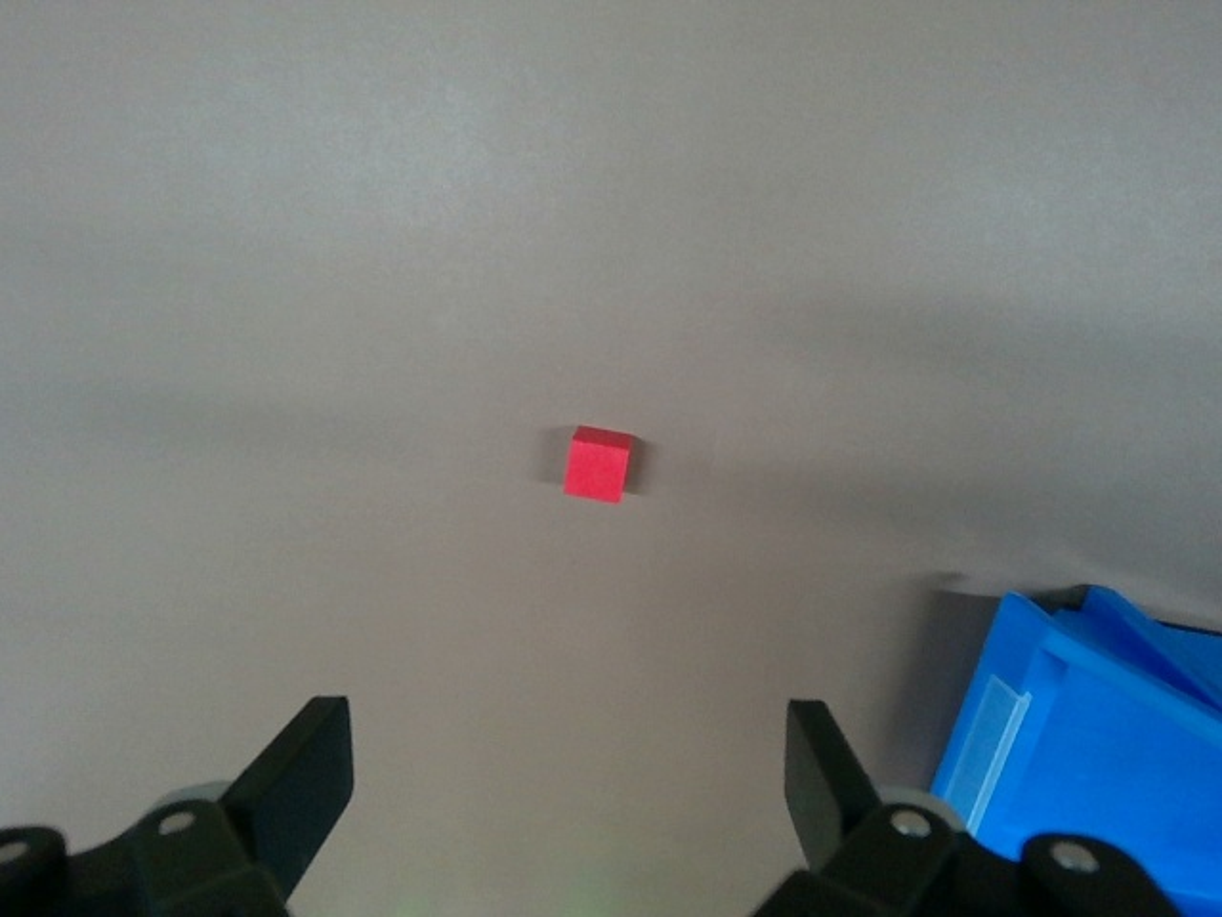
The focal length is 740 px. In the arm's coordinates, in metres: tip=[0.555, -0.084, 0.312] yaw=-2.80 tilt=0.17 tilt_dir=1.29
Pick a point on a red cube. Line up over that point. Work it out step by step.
Red cube: at (602, 465)
Going straight down, the gripper lands at: (649, 451)
Offset right in the image ≈ -0.027 m
Offset up in the image ≈ -0.001 m
Image right, in the arm's axes = (cos(yaw), sin(yaw)) = (cos(-2.80), sin(-2.80)) = (-0.942, -0.335)
Image up, in the arm's axes = (-sin(yaw), cos(yaw)) = (0.335, -0.942)
Move = offset right × image right + offset up × image up = -0.027 × (-0.942, -0.335) + (-0.001) × (0.335, -0.942) = (0.025, 0.010) m
New position = tip + move = (0.555, -0.084) + (0.025, 0.010) = (0.580, -0.074) m
Length of the move = √(0.025² + 0.010²) = 0.027 m
Lined up already (within 0.02 m)? 0.027 ≥ 0.02, so no
